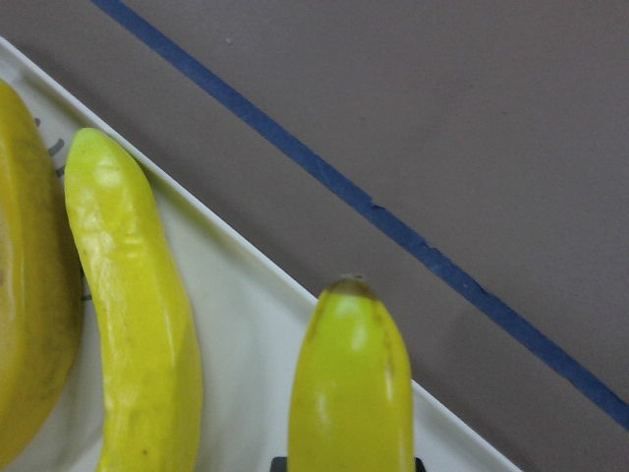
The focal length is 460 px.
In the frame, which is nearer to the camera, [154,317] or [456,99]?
[154,317]

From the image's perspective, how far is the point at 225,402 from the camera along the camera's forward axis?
0.203 meters

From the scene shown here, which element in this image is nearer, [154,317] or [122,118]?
[154,317]

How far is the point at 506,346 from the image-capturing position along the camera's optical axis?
0.686ft

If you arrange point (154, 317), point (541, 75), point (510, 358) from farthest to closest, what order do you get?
point (541, 75) > point (510, 358) > point (154, 317)

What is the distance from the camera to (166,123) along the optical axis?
8.87 inches

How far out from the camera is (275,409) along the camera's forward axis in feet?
0.663

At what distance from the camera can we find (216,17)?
0.234 m

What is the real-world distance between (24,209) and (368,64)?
0.558 feet

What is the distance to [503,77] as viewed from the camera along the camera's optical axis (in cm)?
22.9

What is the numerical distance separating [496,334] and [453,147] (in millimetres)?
91

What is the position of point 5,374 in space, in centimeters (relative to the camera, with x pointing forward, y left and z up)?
(17.2, 11.7, -5.1)

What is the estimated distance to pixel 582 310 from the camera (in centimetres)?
21.2

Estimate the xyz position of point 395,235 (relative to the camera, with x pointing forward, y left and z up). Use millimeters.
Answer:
(216, -38, 2)

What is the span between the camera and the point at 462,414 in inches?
8.02

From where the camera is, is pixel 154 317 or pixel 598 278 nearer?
pixel 154 317

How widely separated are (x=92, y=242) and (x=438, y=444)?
0.561 ft

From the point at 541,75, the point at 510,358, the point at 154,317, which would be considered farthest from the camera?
the point at 541,75

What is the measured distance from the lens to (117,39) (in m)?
0.232

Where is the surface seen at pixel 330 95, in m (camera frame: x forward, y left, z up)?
(0.227, -0.008, 0.071)

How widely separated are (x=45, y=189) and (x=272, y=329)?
118mm

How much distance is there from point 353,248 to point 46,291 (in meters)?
0.133

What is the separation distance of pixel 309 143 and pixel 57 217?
12.0 cm
